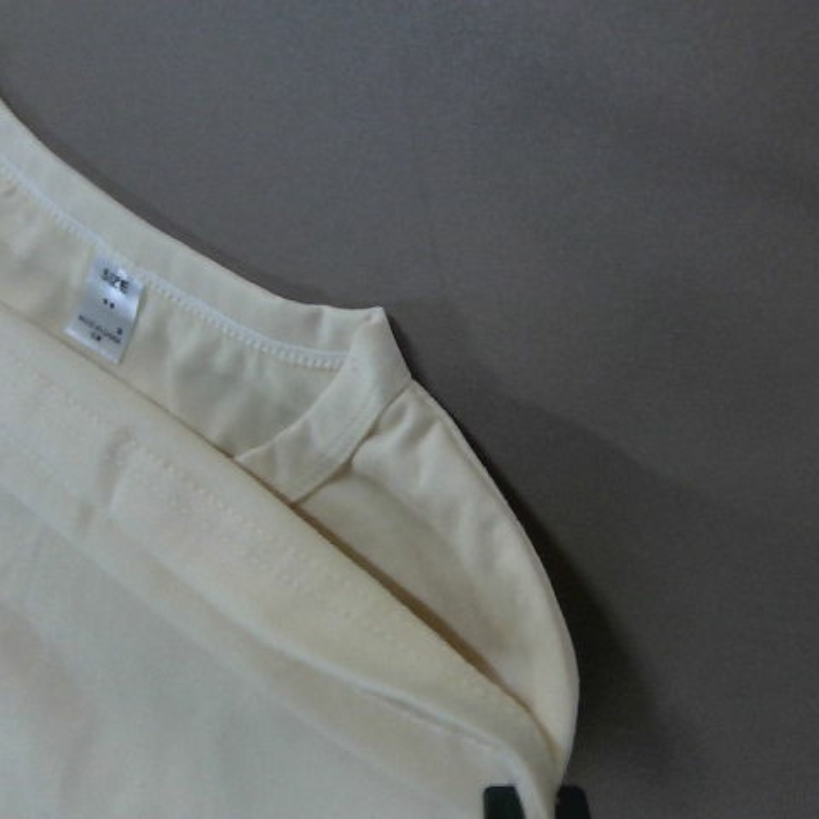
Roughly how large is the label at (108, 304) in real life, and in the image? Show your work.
True size ≈ 2.9 cm
Edge pixels: (91, 349), (124, 268)
Size in the image = sqrt((124 - 91)^2 + (349 - 268)^2) = 87 px
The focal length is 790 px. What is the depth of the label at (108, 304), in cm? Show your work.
Distance = focal length * true size / size in the image = 790 * 2.9 / 87 = 26.3 cm
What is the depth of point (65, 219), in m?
0.251
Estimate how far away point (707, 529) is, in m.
0.191
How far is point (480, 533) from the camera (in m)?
0.200
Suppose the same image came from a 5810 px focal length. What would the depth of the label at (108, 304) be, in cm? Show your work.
Distance = focal length * true size / size in the image = 5810 * 2.9 / 87 = 193.7 cm
